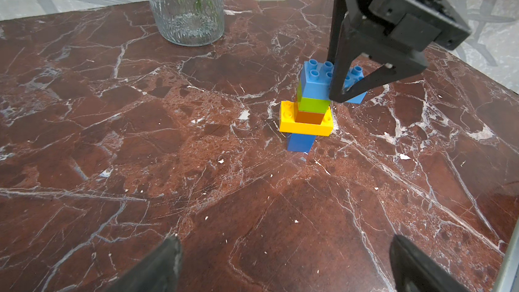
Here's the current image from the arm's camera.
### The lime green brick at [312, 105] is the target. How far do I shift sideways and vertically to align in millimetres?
29 mm right and 5 mm up

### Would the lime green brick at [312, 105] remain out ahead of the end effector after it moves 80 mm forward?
yep

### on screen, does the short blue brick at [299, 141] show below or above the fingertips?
above

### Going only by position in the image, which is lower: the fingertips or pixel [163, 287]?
pixel [163, 287]

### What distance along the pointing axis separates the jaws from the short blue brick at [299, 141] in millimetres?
approximately 176 mm

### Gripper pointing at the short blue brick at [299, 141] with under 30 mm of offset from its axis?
nope

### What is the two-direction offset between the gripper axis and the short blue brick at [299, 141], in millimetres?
19 mm right and 52 mm down

